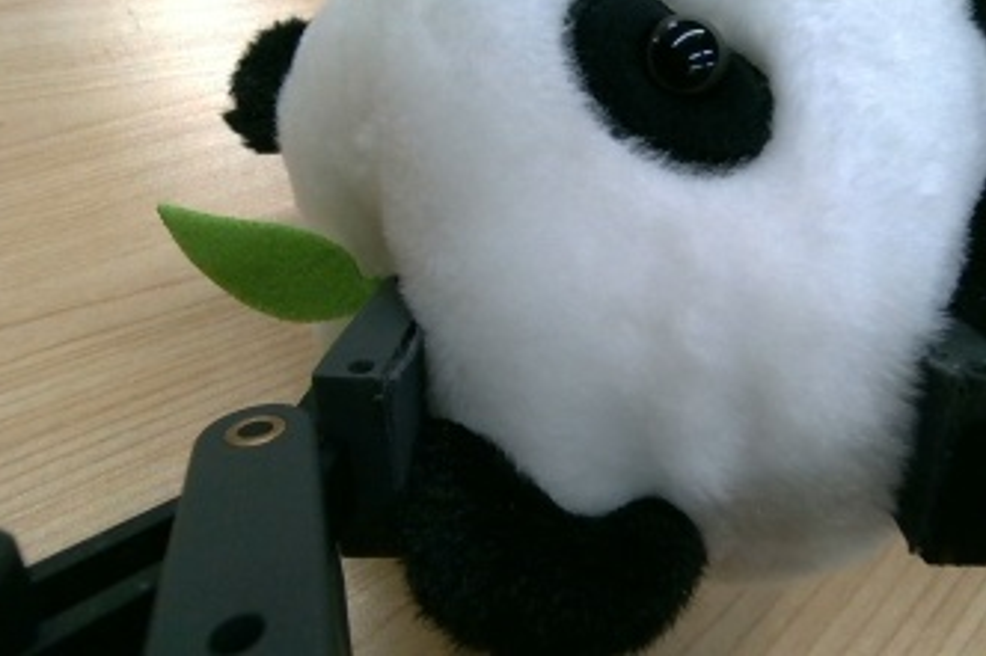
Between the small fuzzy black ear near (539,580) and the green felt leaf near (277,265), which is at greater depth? The green felt leaf, it's more distant.
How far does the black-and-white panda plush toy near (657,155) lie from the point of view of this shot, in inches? It's 3.6 inches away.
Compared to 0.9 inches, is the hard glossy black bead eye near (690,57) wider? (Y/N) N
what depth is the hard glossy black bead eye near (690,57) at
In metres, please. Estimated at 0.090 metres.
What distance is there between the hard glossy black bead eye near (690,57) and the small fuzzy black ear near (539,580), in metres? 0.074 metres or so.
